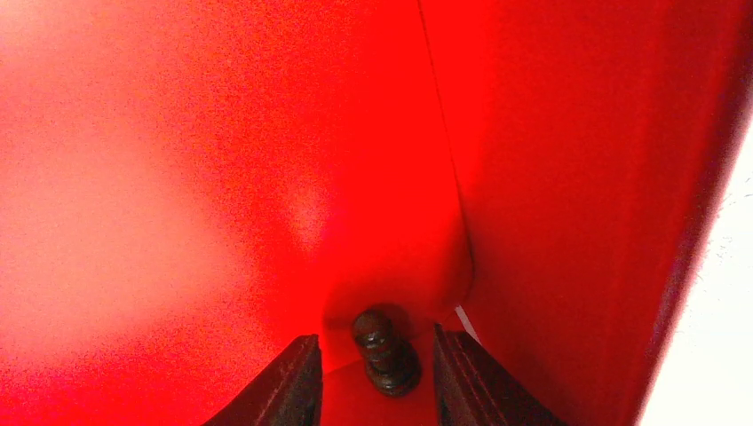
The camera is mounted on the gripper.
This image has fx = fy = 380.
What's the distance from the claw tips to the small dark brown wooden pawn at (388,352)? about 6 mm
